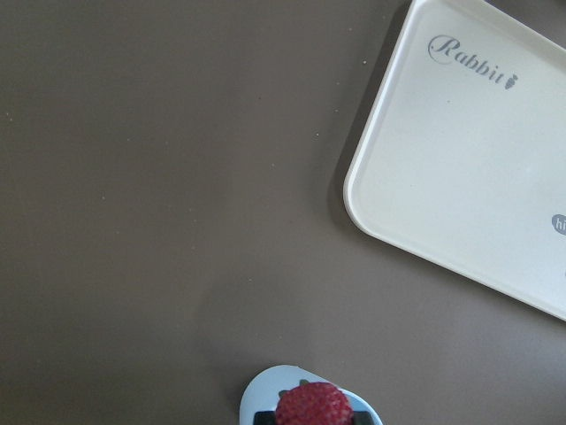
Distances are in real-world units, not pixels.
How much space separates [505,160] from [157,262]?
0.289m

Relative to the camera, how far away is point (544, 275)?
1.130 feet

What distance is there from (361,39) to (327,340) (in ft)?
0.758

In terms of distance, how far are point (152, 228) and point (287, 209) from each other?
3.70 inches

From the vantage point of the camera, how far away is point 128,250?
26.9cm

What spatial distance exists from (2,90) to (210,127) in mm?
131

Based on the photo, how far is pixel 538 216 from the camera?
0.348 meters

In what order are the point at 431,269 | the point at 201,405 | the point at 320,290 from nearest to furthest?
1. the point at 201,405
2. the point at 320,290
3. the point at 431,269

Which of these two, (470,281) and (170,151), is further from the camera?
(470,281)

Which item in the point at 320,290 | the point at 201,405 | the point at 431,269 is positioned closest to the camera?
the point at 201,405

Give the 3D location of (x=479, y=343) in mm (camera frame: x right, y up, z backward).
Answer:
(156, -102, -326)

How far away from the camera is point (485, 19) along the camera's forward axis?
1.144 ft

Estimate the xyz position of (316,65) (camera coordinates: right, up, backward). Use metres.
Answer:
(0.025, 0.113, -0.312)

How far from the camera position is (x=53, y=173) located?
262 mm

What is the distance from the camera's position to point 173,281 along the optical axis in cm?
27.4

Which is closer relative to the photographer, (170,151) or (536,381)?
(170,151)

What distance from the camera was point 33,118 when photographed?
0.857 ft

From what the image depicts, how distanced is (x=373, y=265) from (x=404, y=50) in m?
0.173

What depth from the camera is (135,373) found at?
263mm

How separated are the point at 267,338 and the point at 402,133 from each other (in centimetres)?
18.7

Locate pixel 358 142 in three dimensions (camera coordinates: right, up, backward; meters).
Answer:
(0.056, 0.054, -0.307)

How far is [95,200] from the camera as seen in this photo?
0.266 m

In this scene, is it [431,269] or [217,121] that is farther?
[431,269]
